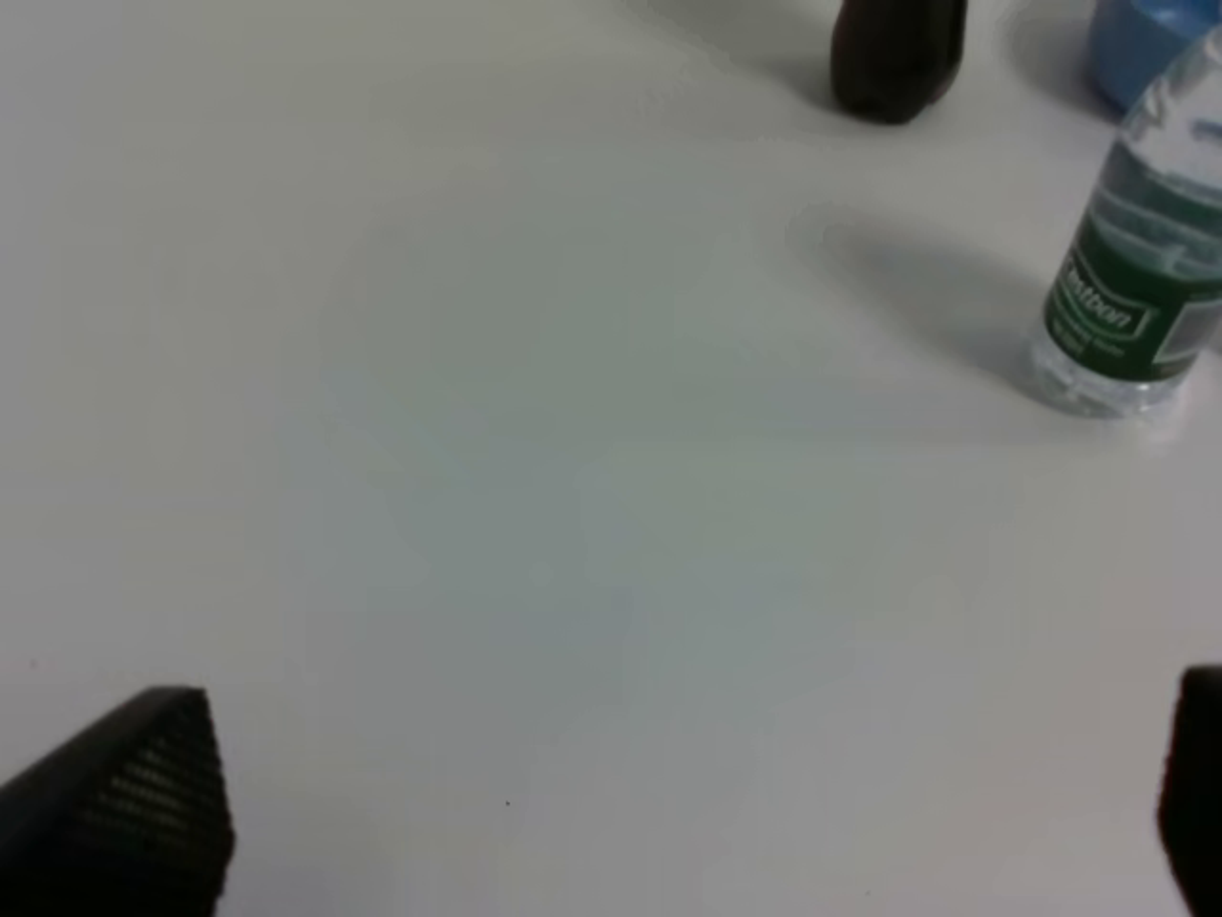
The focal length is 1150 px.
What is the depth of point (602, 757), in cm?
32.0
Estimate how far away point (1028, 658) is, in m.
0.35
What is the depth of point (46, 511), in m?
0.36
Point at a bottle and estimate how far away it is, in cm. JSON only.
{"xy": [898, 48], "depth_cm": 48.1}
